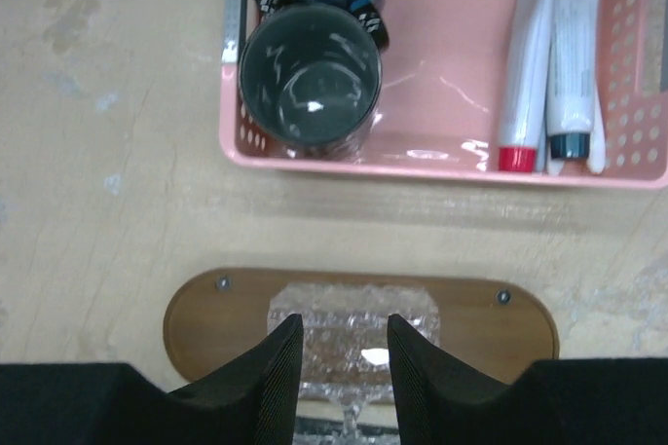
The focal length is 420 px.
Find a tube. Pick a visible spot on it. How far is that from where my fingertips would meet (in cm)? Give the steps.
Where the fingertips would meet: at (345, 321), depth ~ 14.6 cm
Tube: at (526, 77), depth ~ 31.2 cm
Forward = object depth - fingertip depth = 31.2 - 14.6 = 16.6 cm
Right of the fingertips ~ 13.1 cm
Down from the fingertips ~ -13.9 cm
Straight-line distance = sqrt(forward**2 + right**2 + down**2) = sqrt(16.6**2 + 13.1**2 + (-13.9)**2) = 25.3 cm
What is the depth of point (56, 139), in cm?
35.9
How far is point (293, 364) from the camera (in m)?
0.116
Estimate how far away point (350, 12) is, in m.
0.274
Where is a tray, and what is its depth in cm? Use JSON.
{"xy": [431, 142], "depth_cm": 34.9}
